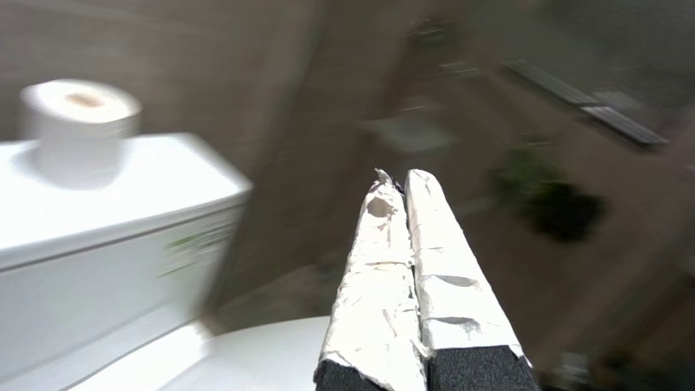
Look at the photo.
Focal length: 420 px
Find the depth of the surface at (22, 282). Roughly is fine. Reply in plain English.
Roughly 417 mm.

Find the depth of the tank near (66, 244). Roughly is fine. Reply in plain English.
Roughly 434 mm.

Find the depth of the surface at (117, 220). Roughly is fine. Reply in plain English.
Roughly 474 mm.

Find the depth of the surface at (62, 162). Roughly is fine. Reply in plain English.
Roughly 474 mm.

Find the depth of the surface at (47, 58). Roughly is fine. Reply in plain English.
Roughly 562 mm.

